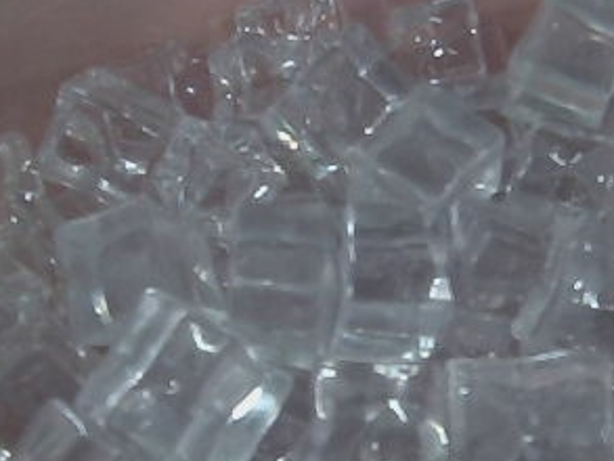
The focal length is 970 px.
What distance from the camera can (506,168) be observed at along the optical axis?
198 millimetres

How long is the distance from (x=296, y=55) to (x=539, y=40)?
0.176 feet

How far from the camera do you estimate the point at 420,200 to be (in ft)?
0.618

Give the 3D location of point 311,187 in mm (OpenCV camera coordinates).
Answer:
(1, -8, 195)

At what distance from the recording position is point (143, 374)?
0.493 feet

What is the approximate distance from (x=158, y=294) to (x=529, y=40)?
102 millimetres

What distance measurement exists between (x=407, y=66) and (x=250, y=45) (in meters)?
0.036

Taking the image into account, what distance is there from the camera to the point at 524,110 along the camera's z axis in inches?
8.16

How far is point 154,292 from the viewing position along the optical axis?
0.518 ft

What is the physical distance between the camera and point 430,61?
0.226 metres

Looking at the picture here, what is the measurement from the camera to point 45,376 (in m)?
0.153

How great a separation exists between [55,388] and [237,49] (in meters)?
0.101

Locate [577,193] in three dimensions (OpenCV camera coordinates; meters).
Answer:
(0.054, -0.007, 0.195)

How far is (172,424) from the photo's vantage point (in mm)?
147

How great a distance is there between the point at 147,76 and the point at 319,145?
0.147ft

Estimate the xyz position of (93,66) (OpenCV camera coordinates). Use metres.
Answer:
(-0.047, -0.036, 0.217)

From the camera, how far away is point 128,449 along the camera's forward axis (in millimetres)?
141
